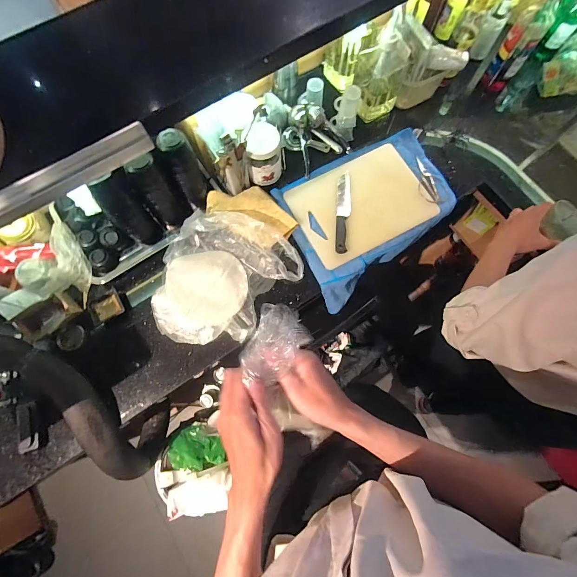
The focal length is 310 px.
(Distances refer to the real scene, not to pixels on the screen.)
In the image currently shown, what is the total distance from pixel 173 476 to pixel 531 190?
1507 millimetres

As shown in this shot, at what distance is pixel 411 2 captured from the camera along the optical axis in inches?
33.00

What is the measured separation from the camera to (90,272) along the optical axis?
720 mm

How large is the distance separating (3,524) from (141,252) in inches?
46.40

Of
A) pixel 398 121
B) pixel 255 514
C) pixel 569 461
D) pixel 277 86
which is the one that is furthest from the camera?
pixel 569 461

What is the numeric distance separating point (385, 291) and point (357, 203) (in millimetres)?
742

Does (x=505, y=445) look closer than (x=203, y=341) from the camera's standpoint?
No

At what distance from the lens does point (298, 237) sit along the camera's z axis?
2.552 feet

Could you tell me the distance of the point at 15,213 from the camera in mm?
499

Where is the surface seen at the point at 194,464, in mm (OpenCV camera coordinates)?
(-246, 463, 803)

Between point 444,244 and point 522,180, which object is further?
point 444,244

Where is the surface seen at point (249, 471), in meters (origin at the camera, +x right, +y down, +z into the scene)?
(-0.044, 0.207, 0.345)

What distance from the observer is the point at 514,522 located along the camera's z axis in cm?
31.7

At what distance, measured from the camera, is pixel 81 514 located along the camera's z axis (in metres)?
1.319

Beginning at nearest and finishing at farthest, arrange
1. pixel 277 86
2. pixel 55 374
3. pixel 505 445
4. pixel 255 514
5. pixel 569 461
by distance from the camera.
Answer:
1. pixel 255 514
2. pixel 55 374
3. pixel 277 86
4. pixel 569 461
5. pixel 505 445

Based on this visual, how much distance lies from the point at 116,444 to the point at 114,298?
330 mm

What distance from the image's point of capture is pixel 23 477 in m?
0.652

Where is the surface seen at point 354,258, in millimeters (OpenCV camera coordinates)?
(164, -75, 763)

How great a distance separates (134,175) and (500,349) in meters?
0.709

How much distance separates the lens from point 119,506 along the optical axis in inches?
55.06

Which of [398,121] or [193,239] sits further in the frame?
[398,121]

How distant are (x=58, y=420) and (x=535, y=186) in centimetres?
160.3

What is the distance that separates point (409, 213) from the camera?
2.584ft
